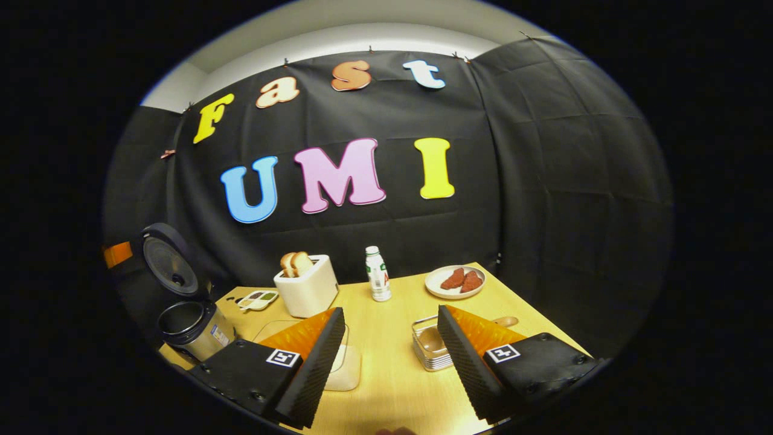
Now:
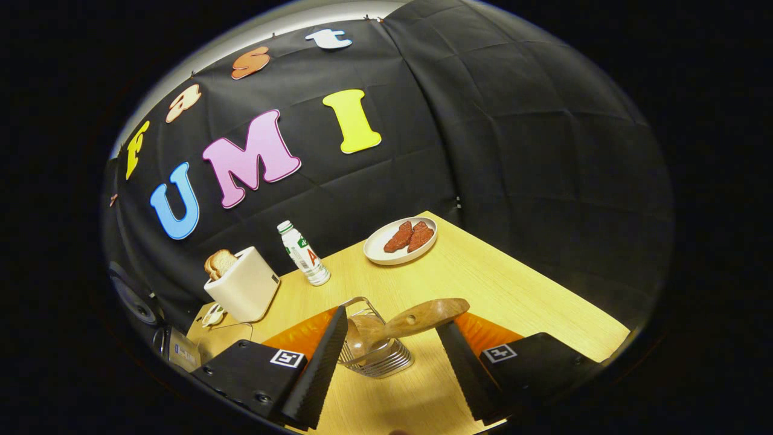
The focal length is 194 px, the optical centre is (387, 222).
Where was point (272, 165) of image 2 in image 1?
[360, 190]
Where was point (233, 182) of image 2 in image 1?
[319, 193]
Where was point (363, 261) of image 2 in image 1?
[421, 291]
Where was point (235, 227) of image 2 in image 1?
[306, 231]
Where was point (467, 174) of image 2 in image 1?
[513, 235]
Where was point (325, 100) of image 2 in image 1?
[416, 143]
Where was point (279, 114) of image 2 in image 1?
[376, 144]
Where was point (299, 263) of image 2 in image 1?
[373, 281]
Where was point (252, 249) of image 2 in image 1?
[327, 257]
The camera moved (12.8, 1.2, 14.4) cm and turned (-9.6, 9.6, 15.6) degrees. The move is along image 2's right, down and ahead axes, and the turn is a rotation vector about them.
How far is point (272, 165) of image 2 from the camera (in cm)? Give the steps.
Same point in image 1: (360, 190)
Lens distortion: too large to triangulate
Estimated depth ≈ 61.2 cm
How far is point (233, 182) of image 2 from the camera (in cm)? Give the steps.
Same point in image 1: (319, 193)
Lens distortion: too large to triangulate
Estimated depth ≈ 56.4 cm
